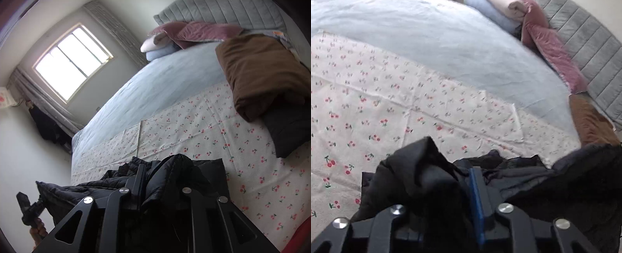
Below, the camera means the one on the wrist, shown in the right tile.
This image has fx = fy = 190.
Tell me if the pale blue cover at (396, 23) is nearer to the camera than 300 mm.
No
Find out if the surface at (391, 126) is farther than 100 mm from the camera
Yes
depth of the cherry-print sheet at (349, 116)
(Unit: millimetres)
Around 255 mm.
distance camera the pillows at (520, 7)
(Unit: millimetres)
That's 1265 mm.
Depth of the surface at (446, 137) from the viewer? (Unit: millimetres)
The camera is 340 mm from the surface at (446, 137).
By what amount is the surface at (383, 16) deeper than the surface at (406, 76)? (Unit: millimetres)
It's 169 mm farther away.
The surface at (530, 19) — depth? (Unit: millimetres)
1335 mm or so.
